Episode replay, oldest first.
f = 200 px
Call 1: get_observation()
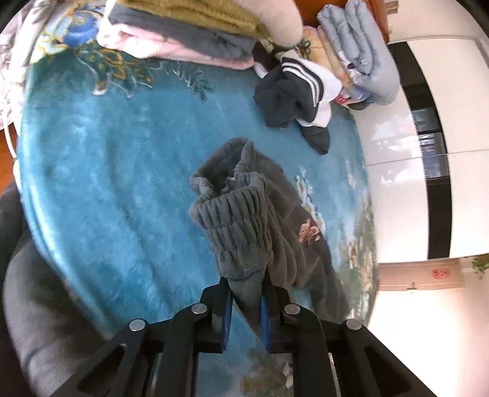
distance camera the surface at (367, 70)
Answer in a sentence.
In camera coordinates, the surface at (367, 70) has a depth of 0.614 m.

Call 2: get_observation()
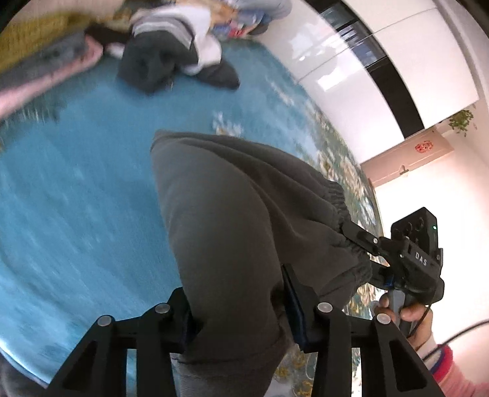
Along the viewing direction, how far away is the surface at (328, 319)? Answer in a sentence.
The surface at (328, 319) appears at a camera distance of 0.065 m.

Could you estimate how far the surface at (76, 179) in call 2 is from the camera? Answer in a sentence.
The depth at the surface at (76, 179) in call 2 is 0.174 m.

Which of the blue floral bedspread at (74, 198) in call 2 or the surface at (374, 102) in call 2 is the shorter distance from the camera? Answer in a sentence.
Of the blue floral bedspread at (74, 198) in call 2 and the surface at (374, 102) in call 2, nearest the camera position is the blue floral bedspread at (74, 198) in call 2.

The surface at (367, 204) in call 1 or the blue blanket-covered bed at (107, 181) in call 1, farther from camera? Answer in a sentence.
From the camera's viewpoint, the farther of the surface at (367, 204) in call 1 and the blue blanket-covered bed at (107, 181) in call 1 is the surface at (367, 204) in call 1.

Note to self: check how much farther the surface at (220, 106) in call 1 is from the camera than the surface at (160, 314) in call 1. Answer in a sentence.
Depth-wise, the surface at (220, 106) in call 1 exceeds the surface at (160, 314) in call 1 by 0.134 m.

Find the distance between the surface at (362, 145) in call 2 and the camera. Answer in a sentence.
The picture puts the surface at (362, 145) in call 2 at a depth of 1.675 m.

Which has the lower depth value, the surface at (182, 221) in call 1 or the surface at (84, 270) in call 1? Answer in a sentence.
Checking the surface at (182, 221) in call 1 against the surface at (84, 270) in call 1, the one with less depth is the surface at (84, 270) in call 1.

